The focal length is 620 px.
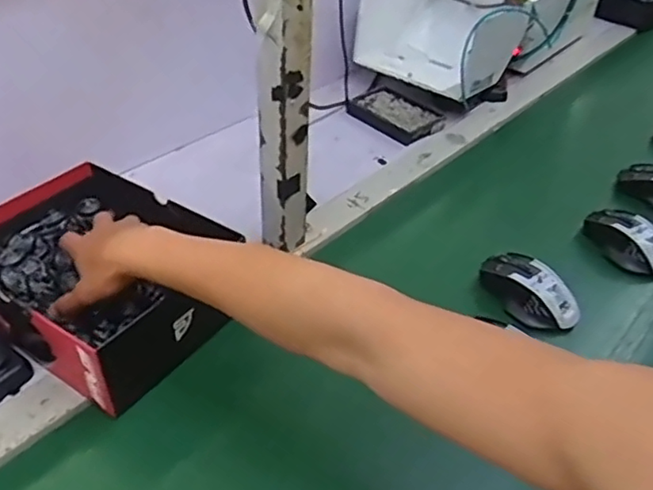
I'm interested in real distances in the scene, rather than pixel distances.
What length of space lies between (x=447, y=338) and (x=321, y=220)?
41.1 cm

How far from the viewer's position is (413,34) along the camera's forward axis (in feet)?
3.595

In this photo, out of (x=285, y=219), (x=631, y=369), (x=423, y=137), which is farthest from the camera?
(x=423, y=137)

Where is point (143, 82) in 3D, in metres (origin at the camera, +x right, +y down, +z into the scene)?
(-0.240, -0.213, 0.813)

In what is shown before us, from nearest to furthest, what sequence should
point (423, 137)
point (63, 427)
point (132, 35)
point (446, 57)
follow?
point (63, 427)
point (132, 35)
point (423, 137)
point (446, 57)

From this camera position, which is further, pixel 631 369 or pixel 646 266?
pixel 646 266

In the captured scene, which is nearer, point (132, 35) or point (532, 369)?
point (532, 369)

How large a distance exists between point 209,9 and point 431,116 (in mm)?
395

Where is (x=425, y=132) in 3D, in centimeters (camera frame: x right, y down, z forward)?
(15.0, -17.1, 92.7)

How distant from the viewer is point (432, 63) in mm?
1086

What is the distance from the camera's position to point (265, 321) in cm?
46.8

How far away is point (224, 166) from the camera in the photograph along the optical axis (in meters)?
0.856

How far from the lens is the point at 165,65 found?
0.799 meters

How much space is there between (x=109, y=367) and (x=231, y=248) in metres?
0.168

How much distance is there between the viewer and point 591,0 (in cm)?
117.7

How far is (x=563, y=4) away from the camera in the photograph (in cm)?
114.2

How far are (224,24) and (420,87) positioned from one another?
361mm

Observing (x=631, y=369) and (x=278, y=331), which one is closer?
(x=631, y=369)

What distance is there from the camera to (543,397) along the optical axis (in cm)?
32.8

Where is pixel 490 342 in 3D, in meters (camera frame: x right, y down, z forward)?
(0.101, 0.060, 0.377)

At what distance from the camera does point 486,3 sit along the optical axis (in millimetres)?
1078

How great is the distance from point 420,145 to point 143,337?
0.531 metres

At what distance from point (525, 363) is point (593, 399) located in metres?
0.052
